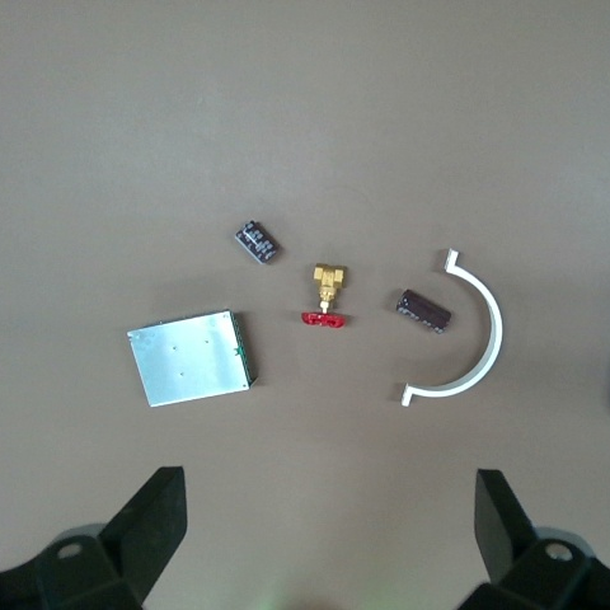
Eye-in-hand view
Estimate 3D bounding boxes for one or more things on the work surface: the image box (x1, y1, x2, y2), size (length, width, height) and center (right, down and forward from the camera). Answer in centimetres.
- white curved handle: [402, 249, 503, 407], [19.7, 9.1, 2.7], [18.7, 3.9, 58.0] cm

